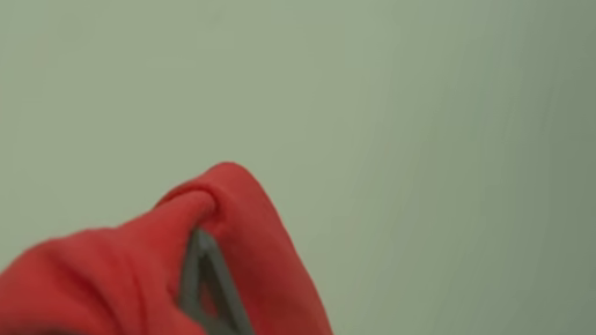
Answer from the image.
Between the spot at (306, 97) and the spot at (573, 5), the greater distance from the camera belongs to the spot at (573, 5).
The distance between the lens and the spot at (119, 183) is 0.461 meters.
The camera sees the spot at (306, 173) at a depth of 0.552 meters.
